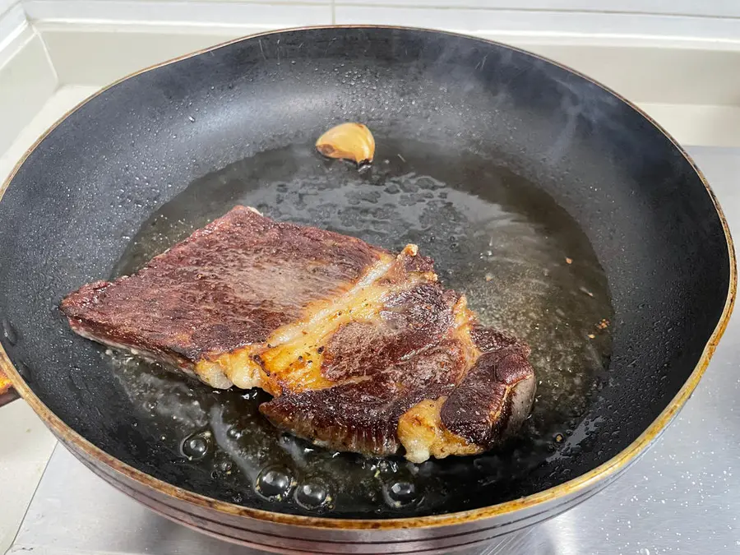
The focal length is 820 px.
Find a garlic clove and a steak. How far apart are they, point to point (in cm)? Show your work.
Garlic clove: pixel (348, 143), depth ≈ 41.4 cm
Steak: pixel (321, 338), depth ≈ 32.1 cm
Difference in the image plane ≈ 9.2 cm
Depth difference = 41.4 − 32.1 = 9.3 cm
Total distance = √(difference in the image plane² + depth difference²) = √(9.2² + 9.3²) = 13.1 cm
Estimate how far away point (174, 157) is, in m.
0.413
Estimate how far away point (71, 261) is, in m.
0.362
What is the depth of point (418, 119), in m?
0.437
